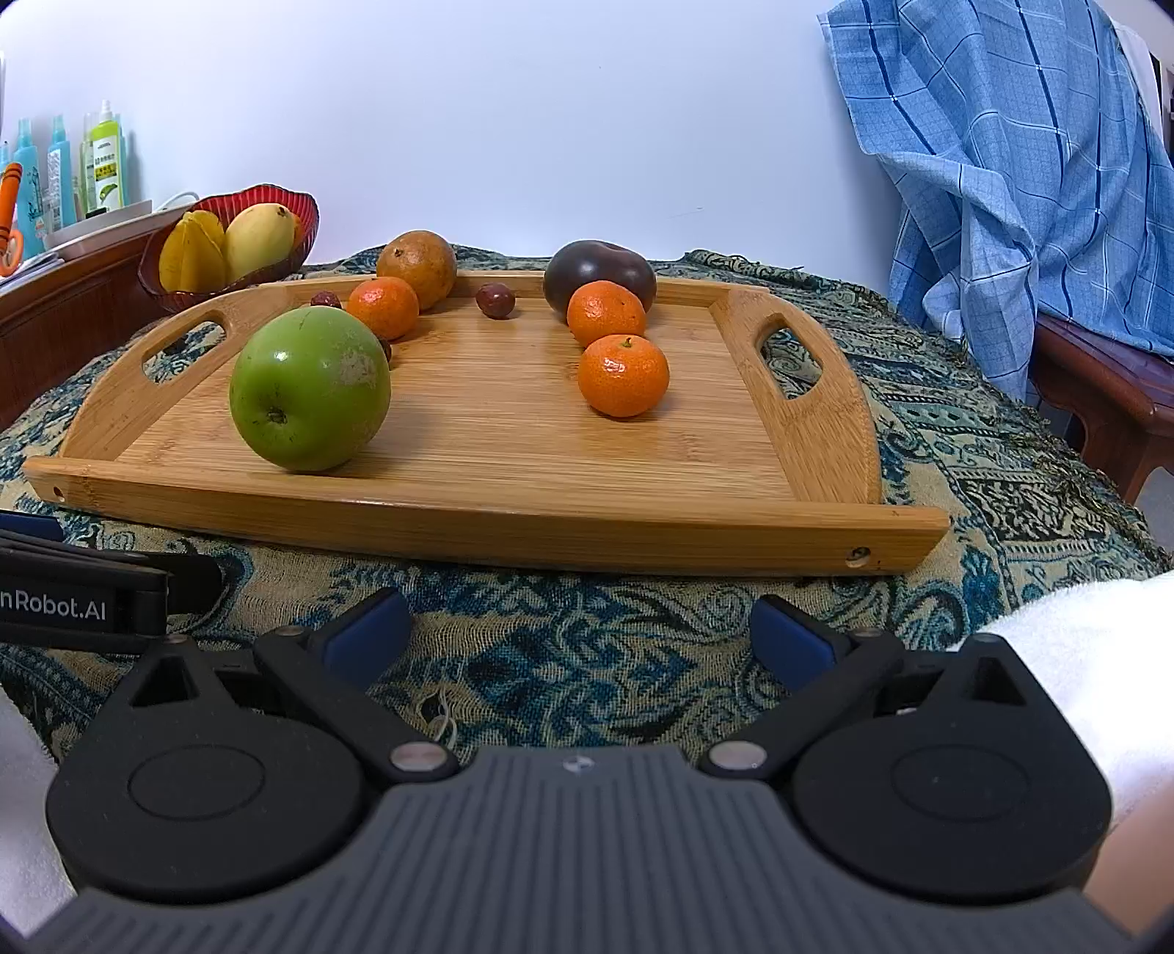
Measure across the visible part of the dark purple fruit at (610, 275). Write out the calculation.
Real size ≈ 6.3 cm
Opposite edges: (543, 279), (653, 273)
Size in the image = √((653 - 543)² + (279 - 273)²) = 110 px
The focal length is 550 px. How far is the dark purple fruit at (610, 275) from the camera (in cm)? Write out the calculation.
Depth = focal length × real size / size in the image = 550 × 6.3 / 110 = 31.5 cm
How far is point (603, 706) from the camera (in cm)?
13.2
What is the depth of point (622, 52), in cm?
54.9
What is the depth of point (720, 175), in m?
0.634
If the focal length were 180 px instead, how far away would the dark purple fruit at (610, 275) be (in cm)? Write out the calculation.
Depth = focal length × real size / size in the image = 180 × 6.3 / 110 = 10.3 cm
